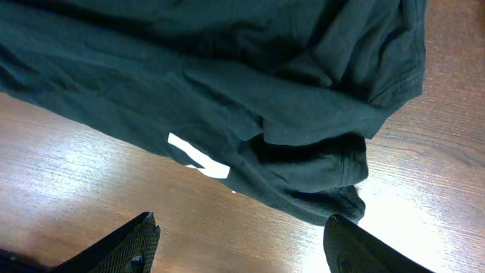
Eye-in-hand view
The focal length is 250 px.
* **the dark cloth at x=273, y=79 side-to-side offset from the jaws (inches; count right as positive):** 1
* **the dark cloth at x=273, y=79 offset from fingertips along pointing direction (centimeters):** 13
